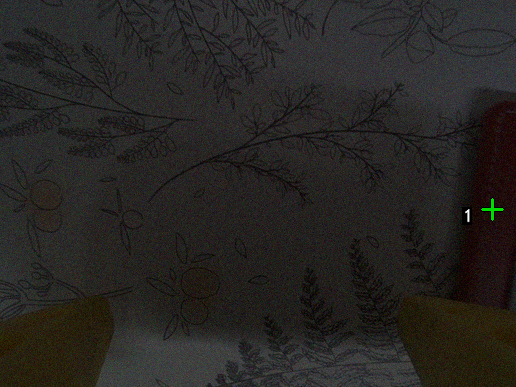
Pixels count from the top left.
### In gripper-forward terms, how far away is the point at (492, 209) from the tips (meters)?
around 0.013 meters

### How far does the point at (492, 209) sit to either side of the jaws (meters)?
right 0.068 meters

